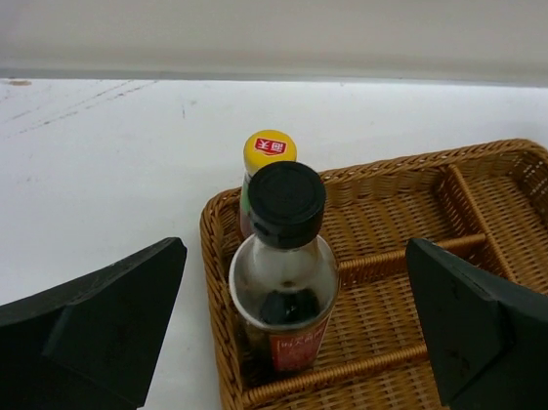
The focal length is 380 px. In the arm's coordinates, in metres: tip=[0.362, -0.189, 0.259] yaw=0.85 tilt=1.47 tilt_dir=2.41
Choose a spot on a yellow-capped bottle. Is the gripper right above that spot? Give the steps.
Yellow-capped bottle: pixel (270, 145)
Spot straight below the gripper: (286, 302)
Gap right in the picture ≈ -0.014 m
Gap up in the picture ≈ 0.092 m
Picture right, in the arm's axes = (cos(yaw), sin(yaw)) = (cos(0.85), sin(0.85)) = (0.660, 0.751)
Picture up, in the arm's axes = (-sin(yaw), cos(yaw)) = (-0.751, 0.660)
Move = gap right × picture right + gap up × picture up = -0.014 × (0.660, 0.751) + 0.092 × (-0.751, 0.660) = (-0.078, 0.050) m
New position = tip + move = (0.362, -0.189) + (-0.078, 0.050) = (0.284, -0.139) m
Length of the move = √((-0.078)² + 0.050²) = 0.093 m
Lined up (within 0.02 m)? 0.093 ≥ 0.02, so no
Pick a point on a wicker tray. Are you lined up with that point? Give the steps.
Wicker tray: pixel (500, 203)
Spot straight below the gripper: (286, 302)
Gap right in the picture ≈ 0.256 m
Gap up in the picture ≈ 0.182 m
Picture right, in the arm's axes = (cos(yaw), sin(yaw)) = (cos(0.85), sin(0.85)) = (0.660, 0.751)
Picture up, in the arm's axes = (-sin(yaw), cos(yaw)) = (-0.751, 0.660)
Move = gap right × picture right + gap up × picture up = 0.256 × (0.660, 0.751) + 0.182 × (-0.751, 0.660) = (0.032, 0.312) m
New position = tip + move = (0.362, -0.189) + (0.032, 0.312) = (0.394, 0.123) m
Length of the move = √(0.032² + 0.312²) = 0.314 m
Lined up (within 0.02 m)? 0.314 ≥ 0.02, so no
